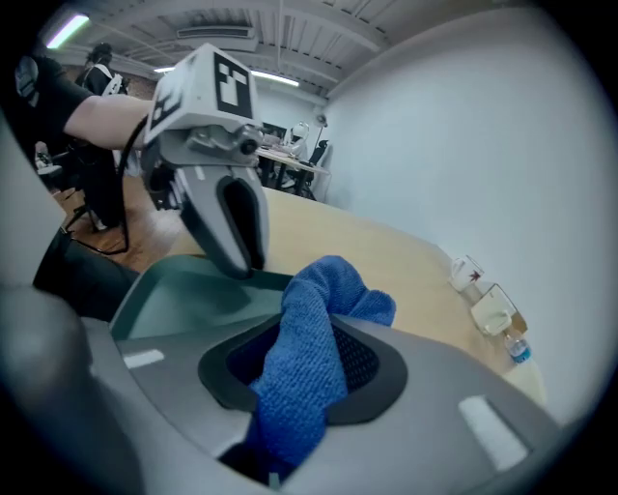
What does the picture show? A gripper holds a blue cloth near a green tray on a light wooden table, with another gripper and an office-like room behind.
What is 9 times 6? 54
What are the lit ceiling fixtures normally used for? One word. Lighting
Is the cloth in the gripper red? No, it's blue.
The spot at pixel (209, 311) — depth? 10.4 cm
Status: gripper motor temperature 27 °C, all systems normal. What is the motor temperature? 27 °C
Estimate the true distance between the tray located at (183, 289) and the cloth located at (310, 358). 12.4 cm
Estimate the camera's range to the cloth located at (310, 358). 6.6 cm
